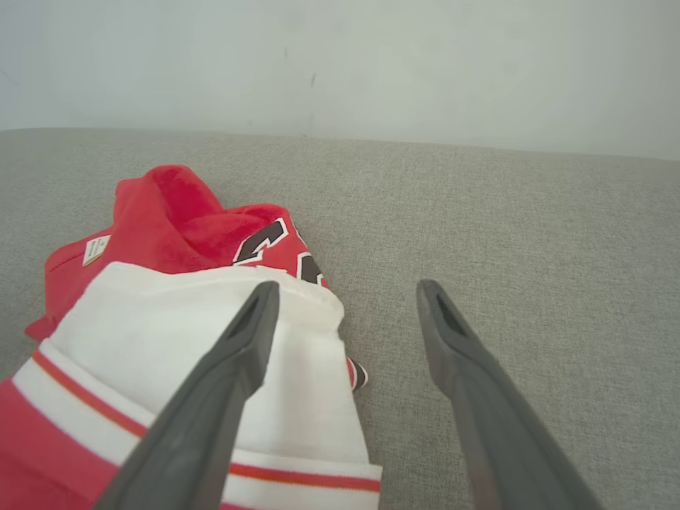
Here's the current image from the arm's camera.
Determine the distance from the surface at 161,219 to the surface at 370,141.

222mm

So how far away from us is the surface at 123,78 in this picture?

549mm

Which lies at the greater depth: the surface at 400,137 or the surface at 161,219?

the surface at 400,137

